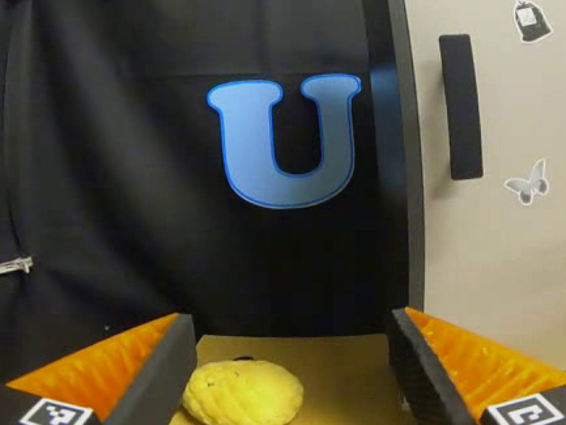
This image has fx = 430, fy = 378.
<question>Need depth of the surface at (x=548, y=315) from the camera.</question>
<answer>0.422 m.</answer>
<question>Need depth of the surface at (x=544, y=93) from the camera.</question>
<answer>0.349 m.</answer>
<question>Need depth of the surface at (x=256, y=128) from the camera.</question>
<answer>0.841 m.</answer>
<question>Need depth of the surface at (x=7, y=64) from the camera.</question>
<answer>0.759 m.</answer>
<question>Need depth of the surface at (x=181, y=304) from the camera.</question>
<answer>0.943 m.</answer>
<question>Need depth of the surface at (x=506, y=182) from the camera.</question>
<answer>0.380 m.</answer>
